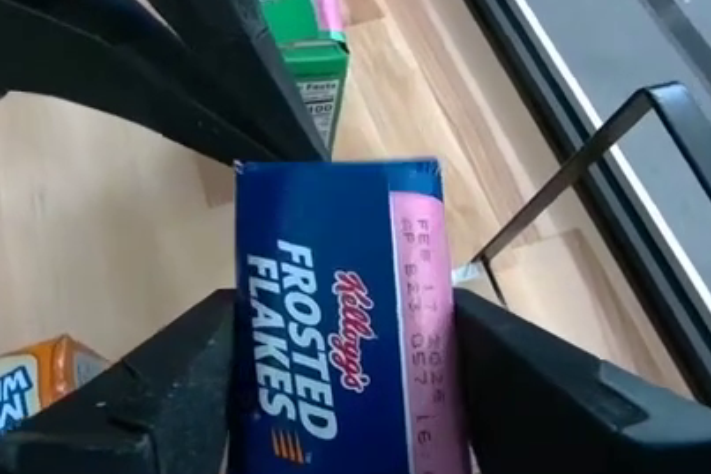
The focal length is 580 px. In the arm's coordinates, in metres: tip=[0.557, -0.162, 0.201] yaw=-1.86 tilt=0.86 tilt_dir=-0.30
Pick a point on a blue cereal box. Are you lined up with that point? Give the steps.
Blue cereal box: at (346, 356)
Spot straight below the gripper: (355, 320)
Gap right in the image ≈ -0.003 m
Gap up in the image ≈ -0.010 m
Image right, in the arm's axes = (cos(yaw), sin(yaw)) = (cos(-1.86), sin(-1.86)) = (-0.285, -0.958)
Image up, in the arm's axes = (-sin(yaw), cos(yaw)) = (0.958, -0.285)
Move = gap right × image right + gap up × image up = -0.003 × (-0.285, -0.958) + (-0.010) × (0.958, -0.285) = (-0.009, 0.006) m
New position = tip + move = (0.557, -0.162) + (-0.009, 0.006) = (0.548, -0.156) m
Distance to move = √((-0.009)² + 0.006²) = 0.011 m
Lined up (within 0.02 m)? 0.011 < 0.02, so yes
